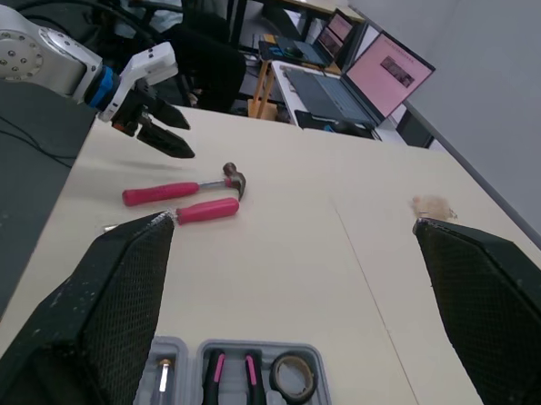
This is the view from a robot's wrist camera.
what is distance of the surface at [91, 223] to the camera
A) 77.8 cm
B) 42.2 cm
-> B)
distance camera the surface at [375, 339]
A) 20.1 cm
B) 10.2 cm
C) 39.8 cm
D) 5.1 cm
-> C)
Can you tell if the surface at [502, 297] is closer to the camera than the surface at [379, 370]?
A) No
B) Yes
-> B)
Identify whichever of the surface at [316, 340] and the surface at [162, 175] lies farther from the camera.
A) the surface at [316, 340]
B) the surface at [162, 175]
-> B)
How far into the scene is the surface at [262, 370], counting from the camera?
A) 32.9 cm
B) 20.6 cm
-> A)
